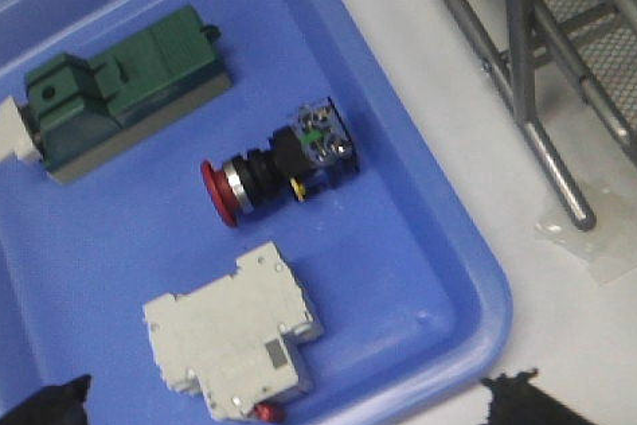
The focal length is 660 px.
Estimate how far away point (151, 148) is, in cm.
38.7
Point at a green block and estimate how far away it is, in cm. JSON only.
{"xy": [93, 106], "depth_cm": 35.5}
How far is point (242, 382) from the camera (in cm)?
29.7
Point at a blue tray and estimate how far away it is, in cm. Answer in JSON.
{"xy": [54, 266], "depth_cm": 38.1}
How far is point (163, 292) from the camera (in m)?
0.36
